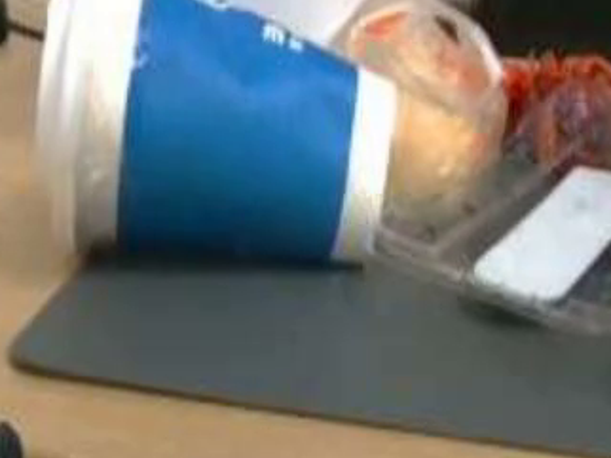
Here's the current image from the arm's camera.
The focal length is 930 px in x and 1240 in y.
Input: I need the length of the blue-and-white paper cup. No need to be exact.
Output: Around 12 cm long.
